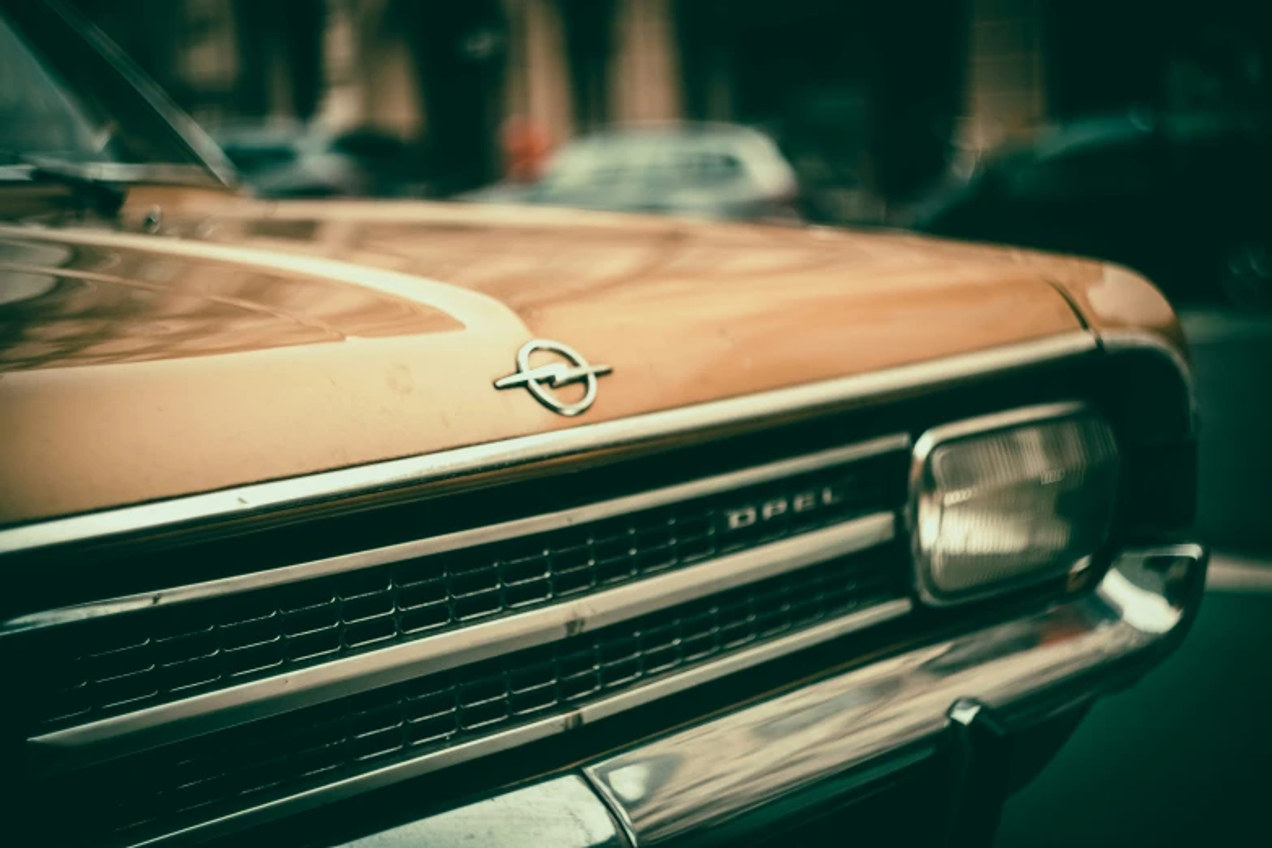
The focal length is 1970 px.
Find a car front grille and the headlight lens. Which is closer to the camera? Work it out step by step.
Car front grille: pixel (416, 593), depth ~ 152.9 cm
Headlight lens: pixel (1009, 499), depth ~ 183.0 cm
Depths: 152.9 < 183.0
Closer to the camera: car front grille
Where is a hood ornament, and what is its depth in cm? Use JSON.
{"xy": [554, 376], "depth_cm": 154.9}
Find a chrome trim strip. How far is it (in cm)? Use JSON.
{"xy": [444, 648], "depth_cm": 152.8}
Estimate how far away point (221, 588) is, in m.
1.432
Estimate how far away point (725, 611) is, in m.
1.706
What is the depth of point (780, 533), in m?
1.727
